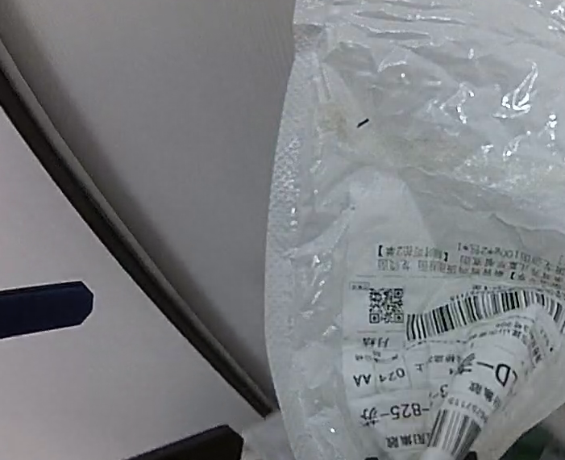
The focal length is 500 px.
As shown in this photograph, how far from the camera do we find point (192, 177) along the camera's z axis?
351 millimetres

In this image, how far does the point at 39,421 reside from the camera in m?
0.535

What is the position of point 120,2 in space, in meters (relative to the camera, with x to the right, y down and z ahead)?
(-0.101, -0.135, 0.258)

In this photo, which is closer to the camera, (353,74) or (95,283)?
(353,74)

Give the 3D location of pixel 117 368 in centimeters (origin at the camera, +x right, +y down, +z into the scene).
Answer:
(-17.4, 12.8, 47.3)

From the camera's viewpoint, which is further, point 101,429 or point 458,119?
point 101,429

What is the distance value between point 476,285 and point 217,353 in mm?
405

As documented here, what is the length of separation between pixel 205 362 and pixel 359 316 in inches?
14.68

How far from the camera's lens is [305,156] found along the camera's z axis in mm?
135

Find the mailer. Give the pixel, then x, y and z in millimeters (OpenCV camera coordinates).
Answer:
(463, 160), at (44, -19, 119)

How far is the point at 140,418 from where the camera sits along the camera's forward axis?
21.41 inches

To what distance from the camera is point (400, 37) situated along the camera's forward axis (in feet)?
0.405

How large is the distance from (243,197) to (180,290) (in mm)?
117

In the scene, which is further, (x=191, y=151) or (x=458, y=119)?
(x=191, y=151)

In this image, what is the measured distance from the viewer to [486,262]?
117mm

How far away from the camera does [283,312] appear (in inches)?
5.12

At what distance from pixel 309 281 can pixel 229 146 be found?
0.723 ft

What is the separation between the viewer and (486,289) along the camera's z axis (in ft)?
0.378
